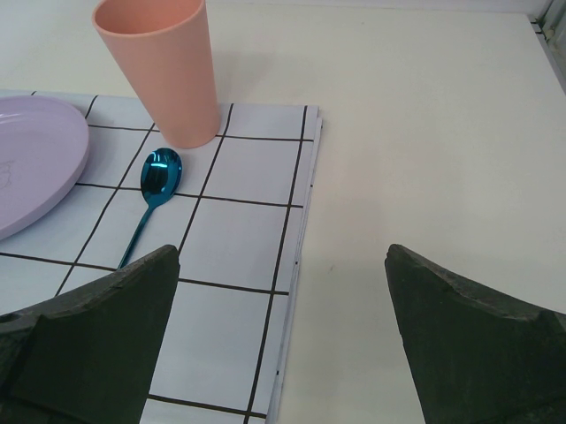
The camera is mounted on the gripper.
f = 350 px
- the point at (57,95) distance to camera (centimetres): 41.8
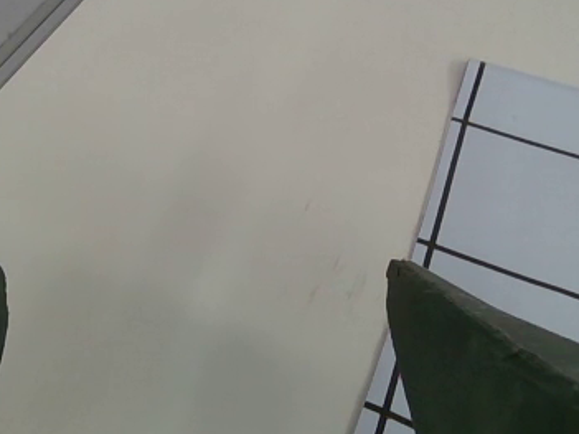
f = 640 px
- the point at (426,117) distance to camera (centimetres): 35.1
